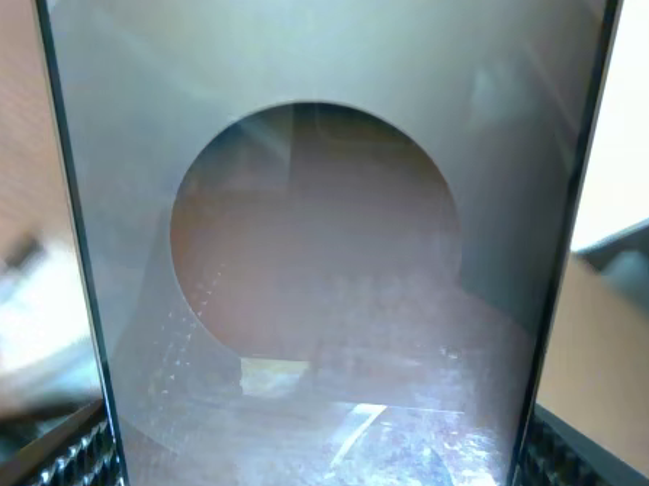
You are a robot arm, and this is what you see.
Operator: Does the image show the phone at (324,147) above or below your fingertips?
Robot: above
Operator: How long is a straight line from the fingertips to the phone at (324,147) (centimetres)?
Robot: 5.6 cm
